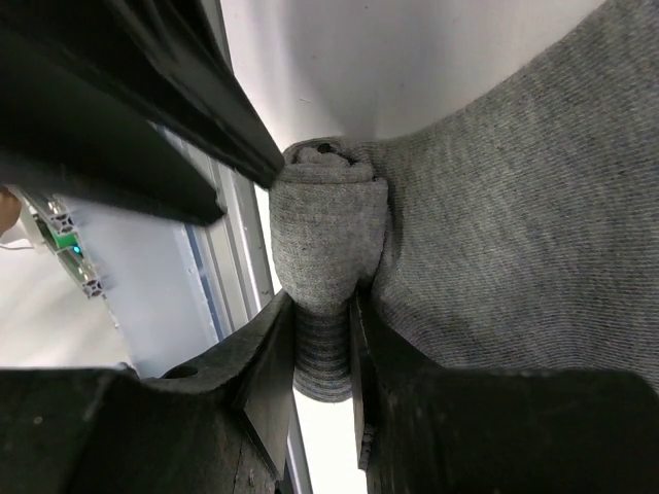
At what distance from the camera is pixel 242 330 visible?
3.98 inches

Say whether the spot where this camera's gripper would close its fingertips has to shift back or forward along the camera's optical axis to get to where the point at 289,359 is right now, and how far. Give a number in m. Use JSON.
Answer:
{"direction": "back", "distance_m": 0.028}

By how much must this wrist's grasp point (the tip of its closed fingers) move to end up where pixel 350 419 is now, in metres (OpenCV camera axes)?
(0.012, 0.075, 0.066)

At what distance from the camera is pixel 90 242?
56.4 centimetres

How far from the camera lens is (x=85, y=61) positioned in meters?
0.057

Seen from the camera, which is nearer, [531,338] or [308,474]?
[531,338]

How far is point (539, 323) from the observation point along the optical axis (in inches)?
4.04

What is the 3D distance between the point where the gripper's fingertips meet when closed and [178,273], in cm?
20.2

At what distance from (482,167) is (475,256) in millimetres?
24

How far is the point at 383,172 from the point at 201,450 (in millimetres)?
89

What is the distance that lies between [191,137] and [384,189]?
0.189 feet

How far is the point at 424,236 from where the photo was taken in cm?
11.7

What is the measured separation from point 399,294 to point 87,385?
10.7 centimetres

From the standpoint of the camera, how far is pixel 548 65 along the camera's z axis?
81mm

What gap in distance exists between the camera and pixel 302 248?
11.7cm

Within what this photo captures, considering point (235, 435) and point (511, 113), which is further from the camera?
point (511, 113)

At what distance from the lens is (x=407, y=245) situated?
124 millimetres

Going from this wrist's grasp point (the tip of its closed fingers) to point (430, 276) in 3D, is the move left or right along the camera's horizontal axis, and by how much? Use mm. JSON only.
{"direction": "right", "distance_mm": 33}

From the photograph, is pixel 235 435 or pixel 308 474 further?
pixel 308 474

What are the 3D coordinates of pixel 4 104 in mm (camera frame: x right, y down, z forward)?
(-51, -22, 62)

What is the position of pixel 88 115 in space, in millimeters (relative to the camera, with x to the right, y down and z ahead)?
(-48, -25, 76)

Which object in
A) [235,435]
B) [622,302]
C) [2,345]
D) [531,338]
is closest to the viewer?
[235,435]

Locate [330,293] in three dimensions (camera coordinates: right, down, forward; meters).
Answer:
(-0.002, 0.015, 0.124)

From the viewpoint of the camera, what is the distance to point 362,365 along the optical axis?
0.261ft

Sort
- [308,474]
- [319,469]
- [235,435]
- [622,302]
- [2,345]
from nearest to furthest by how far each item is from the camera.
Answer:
[235,435]
[622,302]
[319,469]
[308,474]
[2,345]

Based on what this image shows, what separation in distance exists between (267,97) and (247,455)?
12.5cm

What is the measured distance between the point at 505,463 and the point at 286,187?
3.59 inches
